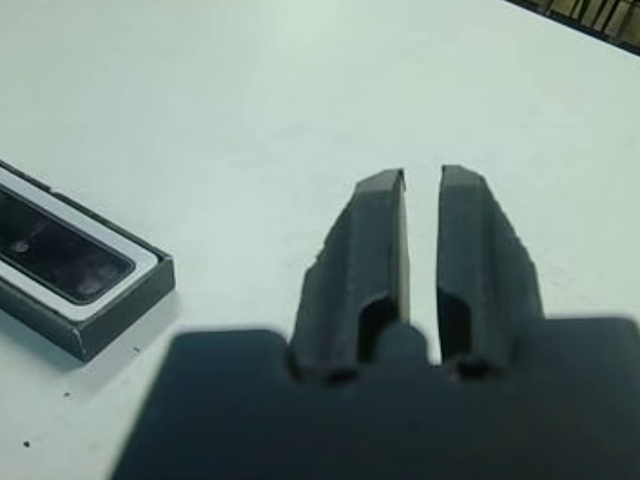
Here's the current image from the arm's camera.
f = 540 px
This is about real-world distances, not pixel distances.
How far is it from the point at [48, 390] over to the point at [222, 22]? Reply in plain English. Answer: My estimate is 0.327 m.
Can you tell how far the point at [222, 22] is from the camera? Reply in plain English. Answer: Depth: 0.456 m.
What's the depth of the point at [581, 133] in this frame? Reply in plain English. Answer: Close to 0.412 m.
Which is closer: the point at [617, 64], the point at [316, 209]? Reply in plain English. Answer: The closer one is the point at [316, 209].
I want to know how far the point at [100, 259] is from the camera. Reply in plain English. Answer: 0.248 m from the camera.
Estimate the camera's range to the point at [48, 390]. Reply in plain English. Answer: 0.230 m, roughly.
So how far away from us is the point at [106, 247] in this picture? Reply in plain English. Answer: It's roughly 0.253 m from the lens.
